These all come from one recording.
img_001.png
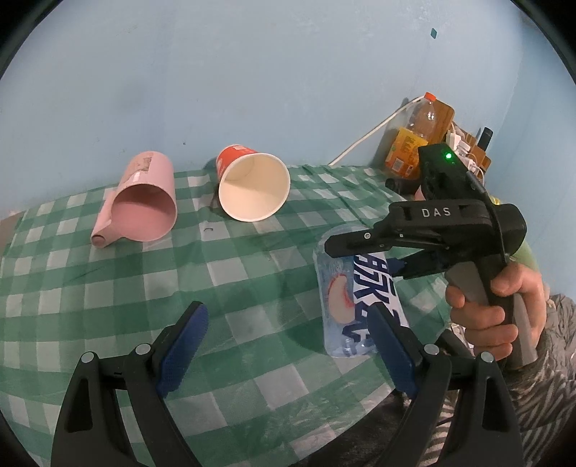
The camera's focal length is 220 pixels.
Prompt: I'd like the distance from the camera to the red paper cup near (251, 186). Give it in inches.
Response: 12.5 inches

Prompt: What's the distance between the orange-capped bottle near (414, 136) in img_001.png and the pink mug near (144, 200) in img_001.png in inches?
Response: 22.7 inches

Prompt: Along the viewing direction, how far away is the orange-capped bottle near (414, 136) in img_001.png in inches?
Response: 17.2 inches

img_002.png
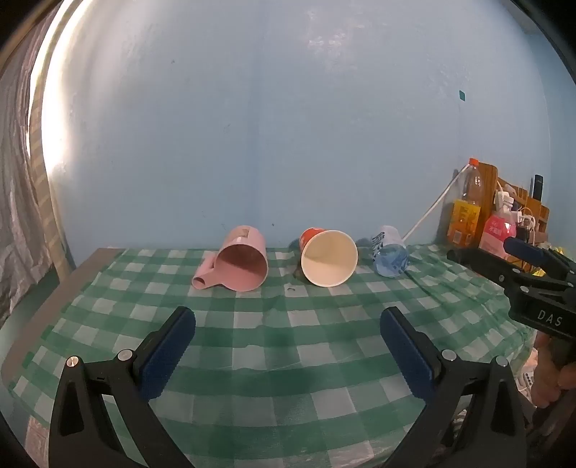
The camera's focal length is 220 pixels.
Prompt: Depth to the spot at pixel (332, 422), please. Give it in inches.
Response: 5.3 inches

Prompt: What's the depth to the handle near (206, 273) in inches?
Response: 11.5 inches

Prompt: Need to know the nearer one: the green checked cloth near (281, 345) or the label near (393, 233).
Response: The green checked cloth

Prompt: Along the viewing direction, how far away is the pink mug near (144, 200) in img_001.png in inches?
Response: 9.5 inches

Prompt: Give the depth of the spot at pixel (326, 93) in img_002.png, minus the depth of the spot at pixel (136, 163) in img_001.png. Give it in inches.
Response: 6.6 inches

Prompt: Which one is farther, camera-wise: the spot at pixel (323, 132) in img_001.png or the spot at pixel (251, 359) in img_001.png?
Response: The spot at pixel (323, 132) in img_001.png

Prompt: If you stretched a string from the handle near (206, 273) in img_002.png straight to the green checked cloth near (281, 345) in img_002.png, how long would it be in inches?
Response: 5.8 inches

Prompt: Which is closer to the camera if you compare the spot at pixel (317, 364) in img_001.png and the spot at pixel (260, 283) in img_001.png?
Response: The spot at pixel (317, 364) in img_001.png

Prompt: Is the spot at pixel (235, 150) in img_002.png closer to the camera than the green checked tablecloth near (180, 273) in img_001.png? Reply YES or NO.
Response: NO

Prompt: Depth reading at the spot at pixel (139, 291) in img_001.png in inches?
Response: 6.6 inches

